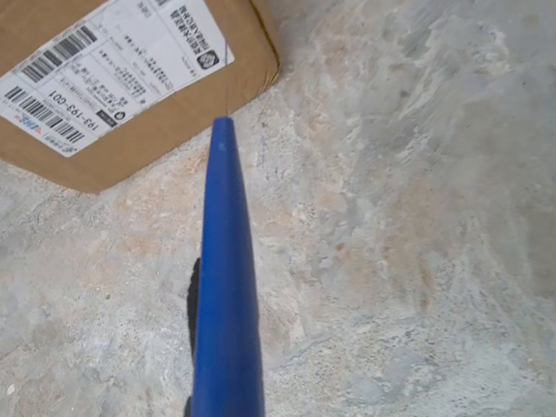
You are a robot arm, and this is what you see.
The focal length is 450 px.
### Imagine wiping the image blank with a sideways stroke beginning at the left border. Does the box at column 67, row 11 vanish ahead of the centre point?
yes

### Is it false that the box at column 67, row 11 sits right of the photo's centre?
yes

